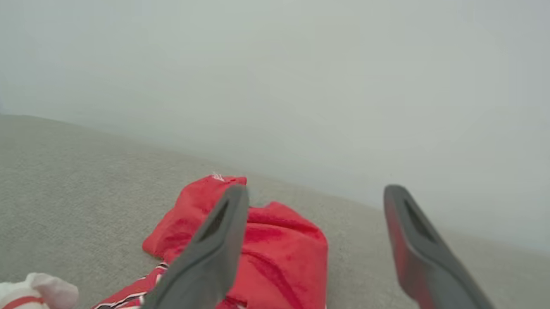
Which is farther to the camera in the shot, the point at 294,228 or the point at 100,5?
the point at 100,5

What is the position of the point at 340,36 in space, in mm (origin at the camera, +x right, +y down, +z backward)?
(92, -166, -485)

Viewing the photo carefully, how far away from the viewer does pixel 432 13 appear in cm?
42.2

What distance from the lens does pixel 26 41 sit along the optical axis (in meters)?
0.816

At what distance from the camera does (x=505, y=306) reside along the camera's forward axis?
0.824 ft

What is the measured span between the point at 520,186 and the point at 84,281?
1.691 feet

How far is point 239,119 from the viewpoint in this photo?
24.35 inches

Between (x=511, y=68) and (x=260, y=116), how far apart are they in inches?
14.69

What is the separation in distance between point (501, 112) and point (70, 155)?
563 mm

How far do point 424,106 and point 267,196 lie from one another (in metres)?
0.253

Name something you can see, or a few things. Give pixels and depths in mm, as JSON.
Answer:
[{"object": "garment", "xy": [279, 284], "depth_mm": 203}]

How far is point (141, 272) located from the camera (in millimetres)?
278

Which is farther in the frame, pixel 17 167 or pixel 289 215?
pixel 17 167

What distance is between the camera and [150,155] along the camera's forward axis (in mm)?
489

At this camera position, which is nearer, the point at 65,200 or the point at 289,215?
the point at 289,215

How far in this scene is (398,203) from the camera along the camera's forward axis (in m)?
0.091

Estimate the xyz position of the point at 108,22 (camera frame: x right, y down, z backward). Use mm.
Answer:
(-304, -243, -678)

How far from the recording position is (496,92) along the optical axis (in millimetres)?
415
